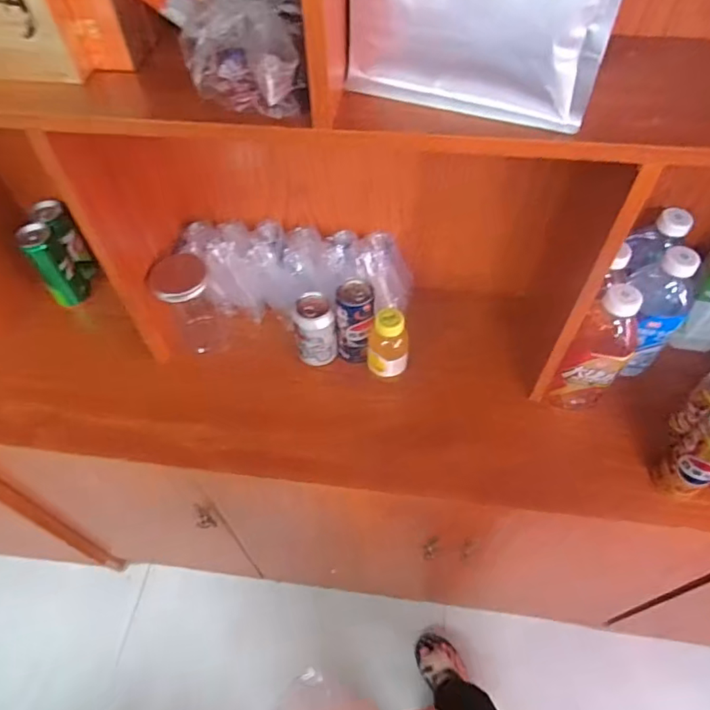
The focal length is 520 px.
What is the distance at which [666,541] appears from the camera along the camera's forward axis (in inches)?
41.23

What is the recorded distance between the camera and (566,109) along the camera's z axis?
0.459m

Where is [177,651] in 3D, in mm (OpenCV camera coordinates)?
(-444, 742, 1305)

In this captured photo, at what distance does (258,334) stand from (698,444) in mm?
629

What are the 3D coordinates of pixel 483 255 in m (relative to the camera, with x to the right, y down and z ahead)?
(0.212, -0.165, 0.864)

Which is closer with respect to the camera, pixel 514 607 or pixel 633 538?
pixel 633 538

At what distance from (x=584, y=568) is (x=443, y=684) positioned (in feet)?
1.326

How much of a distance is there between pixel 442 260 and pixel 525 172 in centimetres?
19.7

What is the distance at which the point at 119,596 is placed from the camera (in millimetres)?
1455

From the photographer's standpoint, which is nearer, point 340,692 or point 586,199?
point 586,199

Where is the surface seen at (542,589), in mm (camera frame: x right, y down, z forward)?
(437, 548, 1226)

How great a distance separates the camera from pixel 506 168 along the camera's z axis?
72.8 centimetres

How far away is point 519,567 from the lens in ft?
4.003

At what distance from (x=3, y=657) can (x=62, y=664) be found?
0.467 ft

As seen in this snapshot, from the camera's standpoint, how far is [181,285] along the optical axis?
0.775 metres

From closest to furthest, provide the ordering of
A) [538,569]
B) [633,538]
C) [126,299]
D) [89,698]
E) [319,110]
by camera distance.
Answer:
[319,110], [126,299], [633,538], [538,569], [89,698]

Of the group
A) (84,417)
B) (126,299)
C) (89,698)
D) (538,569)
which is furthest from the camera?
(89,698)

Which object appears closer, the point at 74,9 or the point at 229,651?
the point at 74,9

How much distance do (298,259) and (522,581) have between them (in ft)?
3.057

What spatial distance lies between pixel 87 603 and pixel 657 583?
142.3 cm

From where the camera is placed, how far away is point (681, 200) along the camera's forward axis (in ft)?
2.308

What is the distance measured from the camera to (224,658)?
4.284ft

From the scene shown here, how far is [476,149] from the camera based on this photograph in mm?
491
